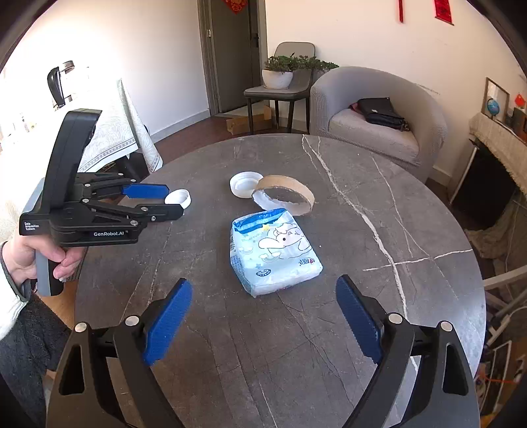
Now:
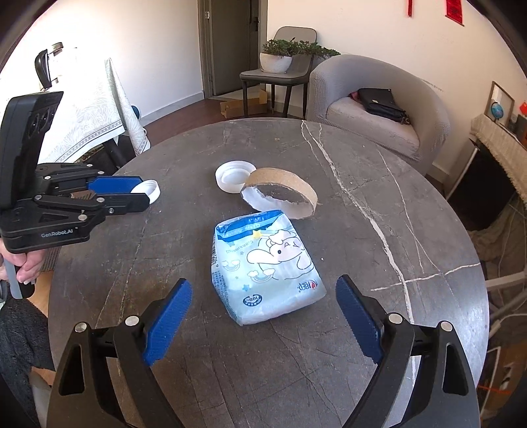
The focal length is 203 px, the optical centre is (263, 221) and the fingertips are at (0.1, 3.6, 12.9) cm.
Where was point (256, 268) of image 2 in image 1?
[266, 252]
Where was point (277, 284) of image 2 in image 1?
[283, 261]
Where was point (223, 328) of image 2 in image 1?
[239, 302]
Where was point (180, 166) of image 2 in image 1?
[197, 178]
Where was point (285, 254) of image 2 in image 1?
[289, 240]
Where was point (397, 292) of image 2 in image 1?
[387, 272]
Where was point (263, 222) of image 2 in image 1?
[270, 218]
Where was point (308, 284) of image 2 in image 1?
[307, 260]
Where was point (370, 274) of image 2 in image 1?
[361, 258]
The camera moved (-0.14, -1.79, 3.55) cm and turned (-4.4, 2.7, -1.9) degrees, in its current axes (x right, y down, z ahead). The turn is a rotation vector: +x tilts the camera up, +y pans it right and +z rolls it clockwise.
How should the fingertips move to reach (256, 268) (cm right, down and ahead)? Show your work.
Same point in image 1: (266, 252)
Lens distortion: small
With the camera's turn undone = (266, 252) rotated by (4.4, -2.7, 1.9) degrees = (256, 236)
Shift in y = 236 - 268 = -32 px
Pixels from centre = 236 - 221 = 15 px
Depth = (focal length · move down - pixels from centre · move ahead) / shift = (203 · (-1.79) - 15 · 3.55) / (-32) = (-363.37 - 53.25) / (-32) = -416.62 / (-32) = 13.0 cm
Right of the camera = (x - centre x) · depth / focal length = (256 - 263) · 13.0 / 203 = -0.4 cm
Down from the camera = (y - centre y) · depth / focal length = (268 - 221) · 13.0 / 203 = 3.0 cm
Offset = (right, down, depth) - fingertips = (-0.4, 3.0, 13.0) - (0.1, 3.6, 12.9) = (-0.5, -0.6, 0.1) cm
Would the fingertips close on that exact spot? yes
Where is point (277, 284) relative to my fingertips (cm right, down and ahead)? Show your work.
Same point in image 1: (283, 261)
Lens distortion: small
With the camera's turn undone = (283, 261) rotated by (4.4, -2.7, 1.9) degrees = (272, 245)
Shift in y = 245 - 284 = -39 px
Pixels from centre = 245 - 221 = 24 px
Depth = (focal length · move down - pixels from centre · move ahead) / shift = (203 · (-1.79) - 24 · 3.55) / (-39) = (-363.37 - 85.2) / (-39) = -448.57 / (-39) = 11.5 cm
Right of the camera ≈ 0.9 cm
Down from the camera ≈ 3.7 cm
Offset = (right, down, depth) - fingertips = (0.9, 3.7, 11.5) - (0.1, 3.6, 12.9) = (0.8, 0.1, -1.4) cm
Would the fingertips close on that exact spot? yes
